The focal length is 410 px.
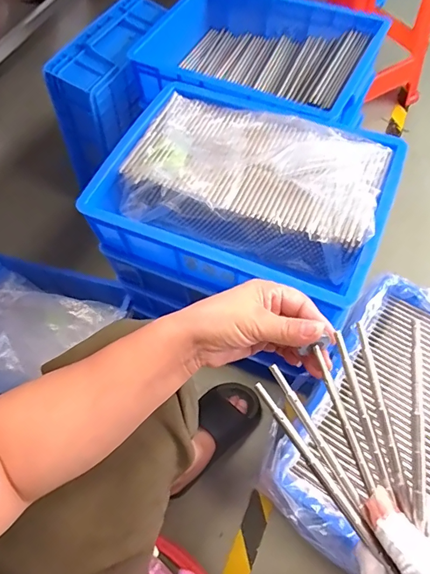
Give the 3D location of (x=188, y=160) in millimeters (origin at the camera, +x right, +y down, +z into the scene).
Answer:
(-40, -191, 617)

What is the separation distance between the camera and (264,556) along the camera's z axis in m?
0.761

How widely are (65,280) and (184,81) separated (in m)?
0.466

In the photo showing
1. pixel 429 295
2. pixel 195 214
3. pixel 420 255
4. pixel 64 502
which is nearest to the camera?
pixel 64 502

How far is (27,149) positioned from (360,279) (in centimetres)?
114.3

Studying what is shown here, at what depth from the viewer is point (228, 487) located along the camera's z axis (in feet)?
2.495

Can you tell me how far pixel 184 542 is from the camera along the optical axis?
27.96 inches

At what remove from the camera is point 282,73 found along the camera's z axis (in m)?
0.806

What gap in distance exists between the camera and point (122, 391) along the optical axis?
33.9cm

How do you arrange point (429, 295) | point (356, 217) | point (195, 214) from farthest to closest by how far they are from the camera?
point (429, 295) > point (195, 214) > point (356, 217)

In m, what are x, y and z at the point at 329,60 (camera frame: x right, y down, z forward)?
(0.218, -0.431, 0.781)

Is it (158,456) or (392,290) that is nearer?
(158,456)

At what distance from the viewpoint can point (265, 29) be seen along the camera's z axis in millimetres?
871

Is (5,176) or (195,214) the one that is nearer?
(195,214)

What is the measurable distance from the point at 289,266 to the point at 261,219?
9.2cm

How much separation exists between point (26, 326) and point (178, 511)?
45.6 cm

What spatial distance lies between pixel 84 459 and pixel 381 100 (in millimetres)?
1255

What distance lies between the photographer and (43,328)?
2.693 feet

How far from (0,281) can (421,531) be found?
88.1cm

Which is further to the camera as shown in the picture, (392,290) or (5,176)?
(5,176)

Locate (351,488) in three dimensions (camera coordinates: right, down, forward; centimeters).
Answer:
(10.2, 15.0, 30.5)

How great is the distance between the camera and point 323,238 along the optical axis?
55.2cm

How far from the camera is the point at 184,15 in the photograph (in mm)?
841
